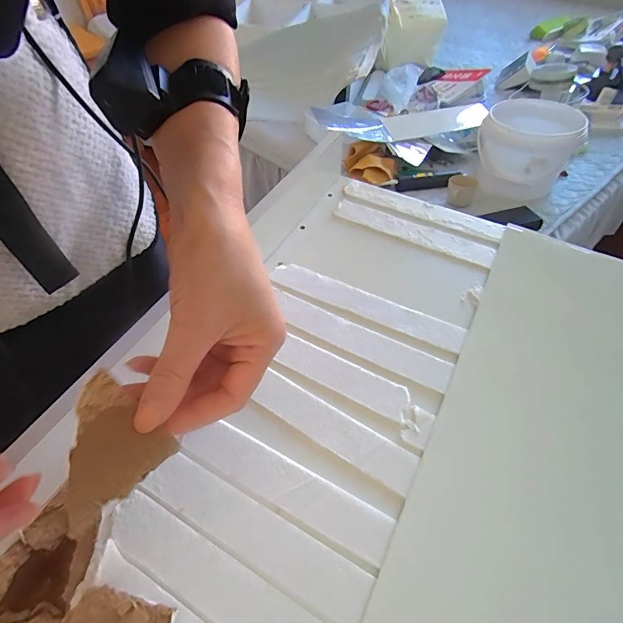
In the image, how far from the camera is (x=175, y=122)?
0.792 ft

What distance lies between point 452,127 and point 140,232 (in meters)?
0.959

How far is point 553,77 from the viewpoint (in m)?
1.212

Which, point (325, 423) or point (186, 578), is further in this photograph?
point (325, 423)

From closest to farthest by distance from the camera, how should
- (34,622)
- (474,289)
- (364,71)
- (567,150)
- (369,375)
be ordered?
(34,622)
(369,375)
(474,289)
(567,150)
(364,71)

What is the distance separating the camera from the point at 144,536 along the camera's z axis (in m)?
0.230

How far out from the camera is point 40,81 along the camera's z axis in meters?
0.293

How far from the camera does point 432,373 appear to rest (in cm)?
30.1

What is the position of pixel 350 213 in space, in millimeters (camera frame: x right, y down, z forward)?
(43, -108, 418)

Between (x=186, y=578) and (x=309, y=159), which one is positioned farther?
(x=309, y=159)

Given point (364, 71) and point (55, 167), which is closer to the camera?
point (55, 167)

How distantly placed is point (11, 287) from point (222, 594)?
30.8 cm

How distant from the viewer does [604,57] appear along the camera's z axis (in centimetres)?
120.5

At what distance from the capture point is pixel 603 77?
117.3 centimetres

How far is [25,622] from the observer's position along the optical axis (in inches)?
8.12

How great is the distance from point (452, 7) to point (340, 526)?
7.942 ft

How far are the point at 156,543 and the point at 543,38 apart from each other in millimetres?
2025

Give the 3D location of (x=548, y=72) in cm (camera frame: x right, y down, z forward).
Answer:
(77.8, -78.6, 124.0)

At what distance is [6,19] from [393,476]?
373 millimetres

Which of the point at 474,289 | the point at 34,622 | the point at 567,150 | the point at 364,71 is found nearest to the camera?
the point at 34,622

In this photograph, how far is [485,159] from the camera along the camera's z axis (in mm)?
844

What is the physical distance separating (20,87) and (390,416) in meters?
0.365

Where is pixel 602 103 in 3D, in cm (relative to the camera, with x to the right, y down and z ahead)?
(86.1, -61.7, 111.9)
